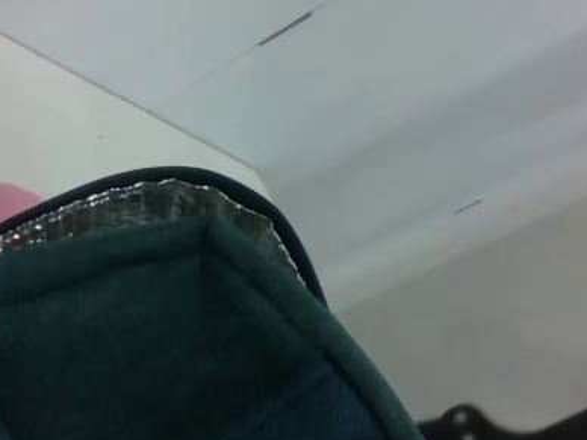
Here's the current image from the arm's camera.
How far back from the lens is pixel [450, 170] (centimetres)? Roughly 117.5 cm.
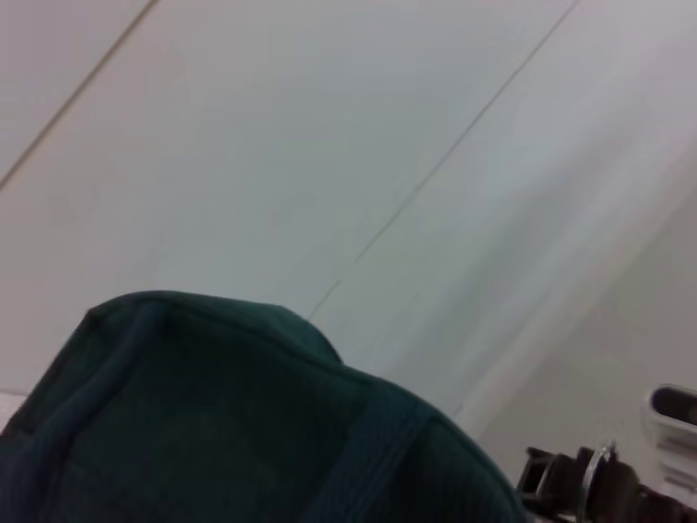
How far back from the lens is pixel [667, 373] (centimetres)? Roughly 164.7 cm.
